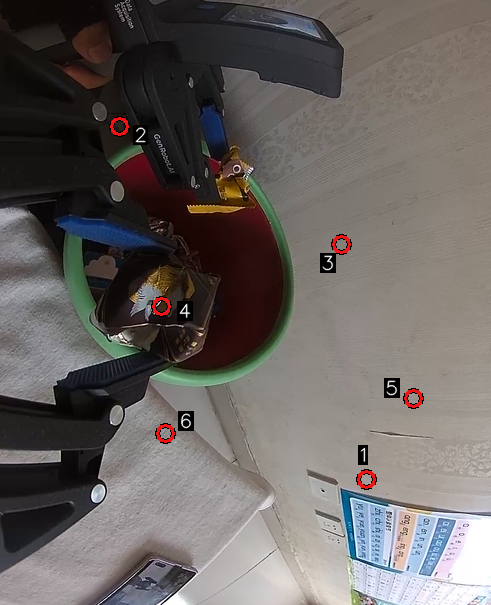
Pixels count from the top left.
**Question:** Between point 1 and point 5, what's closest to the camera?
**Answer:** The nearer one is point 5.

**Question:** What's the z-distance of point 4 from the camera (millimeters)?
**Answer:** Close to 106 mm.

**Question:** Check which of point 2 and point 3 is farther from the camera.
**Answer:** Point 2.

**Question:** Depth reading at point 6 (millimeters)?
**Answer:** That's 226 mm.

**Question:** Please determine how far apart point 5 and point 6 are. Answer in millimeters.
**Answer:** 330 mm or so.

